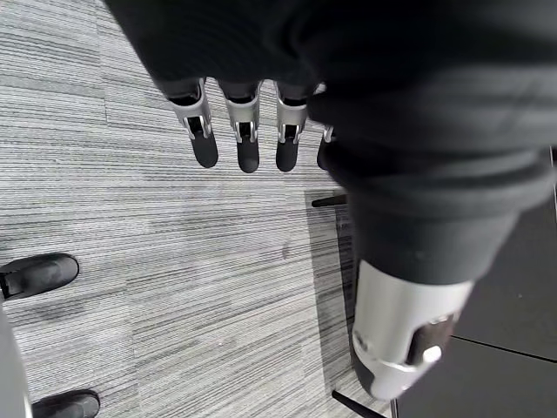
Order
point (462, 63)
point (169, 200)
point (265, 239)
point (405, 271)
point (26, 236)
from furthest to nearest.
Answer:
point (265, 239), point (169, 200), point (26, 236), point (405, 271), point (462, 63)

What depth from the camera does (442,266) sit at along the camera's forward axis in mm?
71

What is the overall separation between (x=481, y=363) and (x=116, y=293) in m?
0.77

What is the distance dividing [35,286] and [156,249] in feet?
0.68

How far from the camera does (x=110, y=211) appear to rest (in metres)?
0.57

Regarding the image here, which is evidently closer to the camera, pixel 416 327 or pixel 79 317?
pixel 416 327

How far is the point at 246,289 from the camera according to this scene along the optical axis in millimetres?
738

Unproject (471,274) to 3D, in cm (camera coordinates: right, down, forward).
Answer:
(5.0, 1.4, 7.3)

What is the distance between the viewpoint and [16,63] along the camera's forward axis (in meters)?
0.50

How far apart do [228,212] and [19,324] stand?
17.57 inches

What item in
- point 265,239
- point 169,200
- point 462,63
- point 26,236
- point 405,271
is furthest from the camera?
point 265,239

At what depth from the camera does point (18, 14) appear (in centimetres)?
50.1

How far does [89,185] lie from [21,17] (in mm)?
332

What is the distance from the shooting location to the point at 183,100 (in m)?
0.11

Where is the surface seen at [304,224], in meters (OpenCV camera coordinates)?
(0.070, 0.002, 0.872)

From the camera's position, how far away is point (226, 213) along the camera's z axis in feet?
2.33

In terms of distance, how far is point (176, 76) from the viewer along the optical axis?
0.08m

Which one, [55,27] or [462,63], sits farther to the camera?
[55,27]

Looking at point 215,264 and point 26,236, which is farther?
point 215,264

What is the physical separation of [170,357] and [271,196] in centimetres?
47.4

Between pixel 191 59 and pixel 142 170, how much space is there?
2.003ft

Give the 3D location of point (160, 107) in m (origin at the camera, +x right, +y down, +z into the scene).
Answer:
(-0.279, -0.267, 0.632)

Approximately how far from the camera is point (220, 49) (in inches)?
2.55
